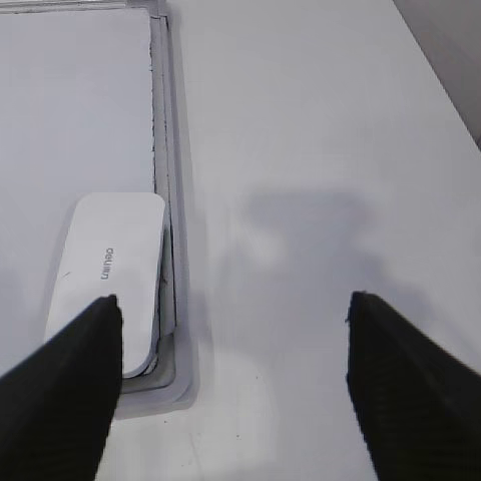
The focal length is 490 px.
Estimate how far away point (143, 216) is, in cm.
35.0
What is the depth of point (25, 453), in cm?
6.9
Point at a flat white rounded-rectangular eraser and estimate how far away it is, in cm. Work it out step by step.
Position in the image: (110, 276)
Endpoints: (57, 274), (159, 288)
Size in the image = √((159 − 57)² + (288 − 274)²) = 103 px
Real size ≈ 6.6 cm
Distance from the camera = focal length × real size ÷ size in the image = 490 × 6.6 ÷ 103 = 31.4 cm
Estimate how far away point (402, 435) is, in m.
0.09
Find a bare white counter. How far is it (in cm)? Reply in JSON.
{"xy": [317, 149], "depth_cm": 43.8}
